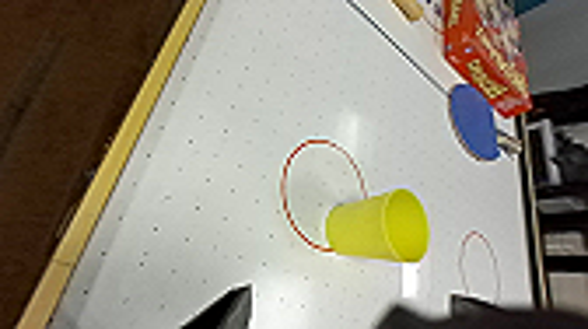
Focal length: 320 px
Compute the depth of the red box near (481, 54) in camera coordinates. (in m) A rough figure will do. around 0.60 metres
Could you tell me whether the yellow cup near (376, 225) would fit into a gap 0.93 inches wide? nope
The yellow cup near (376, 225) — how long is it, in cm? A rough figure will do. around 10 centimetres
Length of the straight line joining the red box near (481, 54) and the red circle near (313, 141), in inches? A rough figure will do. around 18 inches
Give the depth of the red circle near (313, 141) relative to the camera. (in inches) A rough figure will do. around 14 inches
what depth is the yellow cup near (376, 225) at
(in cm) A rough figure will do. around 29 centimetres
